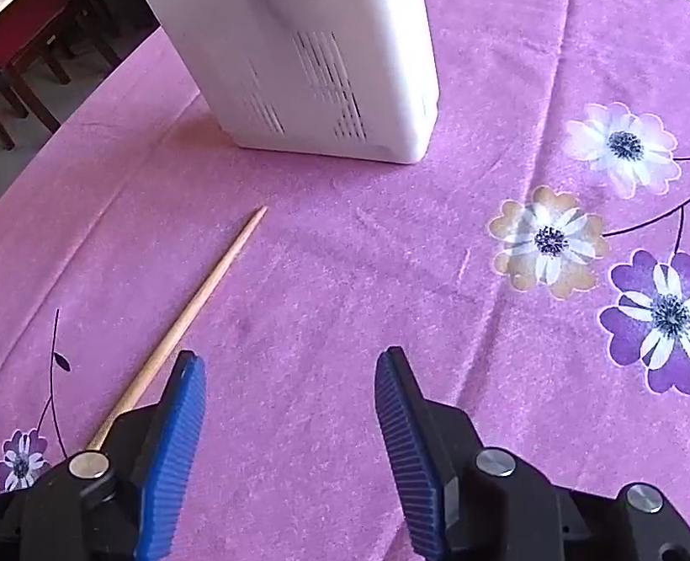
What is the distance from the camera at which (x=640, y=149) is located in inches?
10.25

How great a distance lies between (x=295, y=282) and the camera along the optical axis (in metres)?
0.272

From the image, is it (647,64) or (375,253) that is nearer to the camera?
(375,253)

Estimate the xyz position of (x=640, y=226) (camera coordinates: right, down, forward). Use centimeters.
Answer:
(15.5, -2.5, 23.8)

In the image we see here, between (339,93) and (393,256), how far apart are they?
0.089m

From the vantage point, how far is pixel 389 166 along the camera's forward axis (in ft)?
0.980

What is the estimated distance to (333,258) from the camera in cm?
27.4

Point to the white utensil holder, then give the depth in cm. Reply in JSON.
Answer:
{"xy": [305, 24], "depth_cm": 22.1}

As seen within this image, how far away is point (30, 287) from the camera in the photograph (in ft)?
1.051

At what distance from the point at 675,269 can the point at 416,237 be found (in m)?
0.138

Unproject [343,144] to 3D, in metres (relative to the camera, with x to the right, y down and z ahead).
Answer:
(0.000, -0.079, 0.296)

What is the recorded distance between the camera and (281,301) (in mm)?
268

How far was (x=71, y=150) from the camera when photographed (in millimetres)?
396

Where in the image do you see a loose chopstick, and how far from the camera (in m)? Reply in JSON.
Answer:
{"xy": [192, 312], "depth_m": 0.274}

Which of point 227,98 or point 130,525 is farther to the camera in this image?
point 227,98

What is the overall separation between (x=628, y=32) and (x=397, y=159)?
0.216 metres

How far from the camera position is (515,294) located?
23.9 centimetres

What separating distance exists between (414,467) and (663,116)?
0.292m
